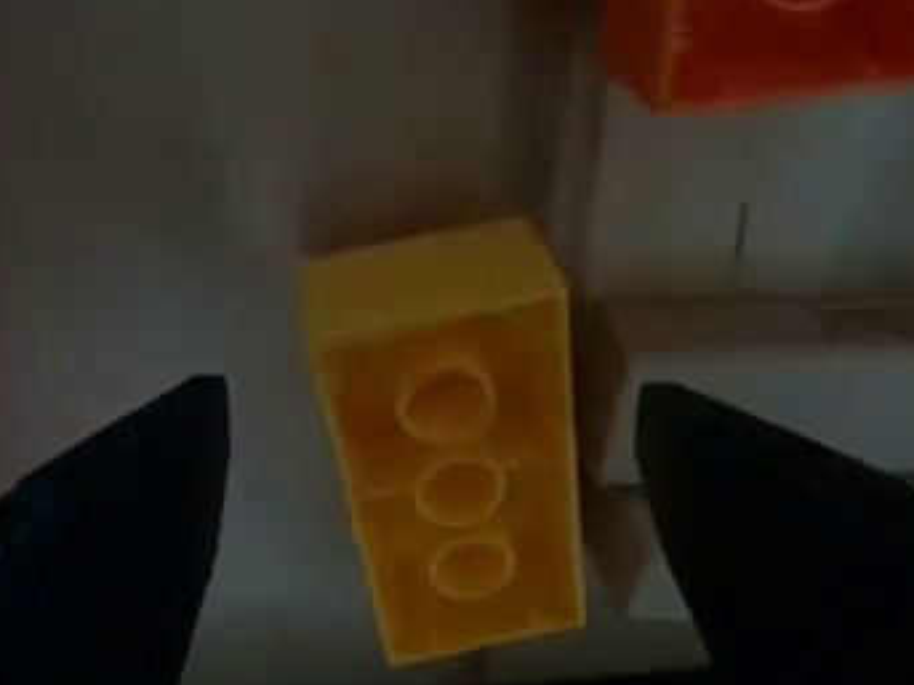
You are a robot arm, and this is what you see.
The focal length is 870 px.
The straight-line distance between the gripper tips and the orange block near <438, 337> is 0.4 in.
